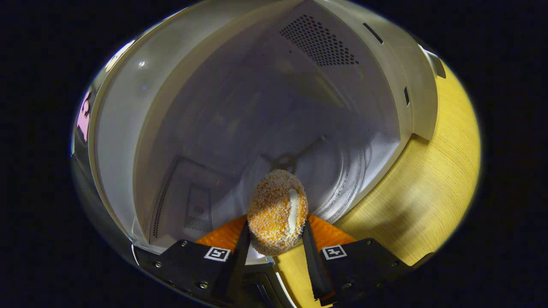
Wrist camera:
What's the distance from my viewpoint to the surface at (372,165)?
About 4.7 inches
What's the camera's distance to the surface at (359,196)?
About 5.1 inches
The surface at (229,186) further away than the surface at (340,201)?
Yes
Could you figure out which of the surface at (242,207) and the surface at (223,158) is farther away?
The surface at (223,158)
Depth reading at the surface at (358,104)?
About 4.6 inches
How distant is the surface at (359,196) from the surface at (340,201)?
About 1.0 inches
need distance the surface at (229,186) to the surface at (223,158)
About 2.9 inches
